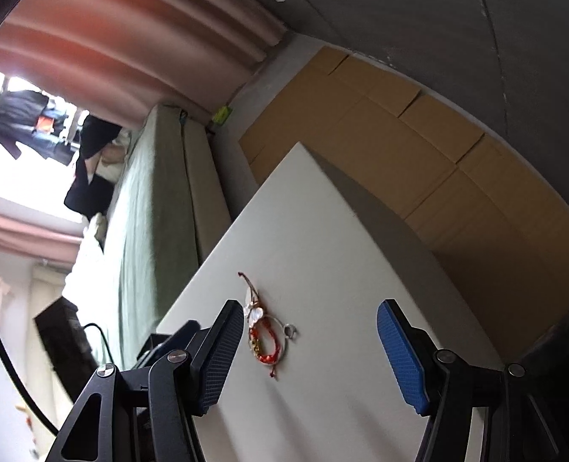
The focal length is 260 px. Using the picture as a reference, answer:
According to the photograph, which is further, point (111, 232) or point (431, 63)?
point (111, 232)

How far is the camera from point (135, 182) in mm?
970

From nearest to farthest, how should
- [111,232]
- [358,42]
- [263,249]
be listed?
[263,249] < [358,42] < [111,232]

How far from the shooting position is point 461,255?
0.478 m

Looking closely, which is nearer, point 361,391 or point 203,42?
point 361,391

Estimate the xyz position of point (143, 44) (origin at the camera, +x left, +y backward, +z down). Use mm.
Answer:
(778, -980, -990)

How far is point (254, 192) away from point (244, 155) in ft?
0.858

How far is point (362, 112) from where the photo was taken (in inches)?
30.55

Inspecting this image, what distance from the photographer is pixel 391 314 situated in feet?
0.317

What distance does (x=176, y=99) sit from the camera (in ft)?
4.409

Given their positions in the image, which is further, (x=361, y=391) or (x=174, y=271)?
(x=174, y=271)

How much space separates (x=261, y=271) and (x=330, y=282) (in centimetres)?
8.6

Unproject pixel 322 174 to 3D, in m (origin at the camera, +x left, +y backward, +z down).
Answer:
(-0.034, -0.233, -0.051)

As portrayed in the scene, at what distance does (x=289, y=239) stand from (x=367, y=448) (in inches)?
7.75

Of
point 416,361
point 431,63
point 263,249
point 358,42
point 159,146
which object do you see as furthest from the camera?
point 159,146

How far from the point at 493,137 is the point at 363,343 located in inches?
24.53

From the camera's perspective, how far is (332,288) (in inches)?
7.86

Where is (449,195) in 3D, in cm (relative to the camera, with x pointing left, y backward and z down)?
(-38.7, -52.8, -8.7)

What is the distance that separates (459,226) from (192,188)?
0.869m

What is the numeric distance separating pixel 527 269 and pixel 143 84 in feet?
5.940

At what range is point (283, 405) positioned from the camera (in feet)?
0.674

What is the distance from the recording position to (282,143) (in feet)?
3.403

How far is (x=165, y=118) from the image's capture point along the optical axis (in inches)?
47.45
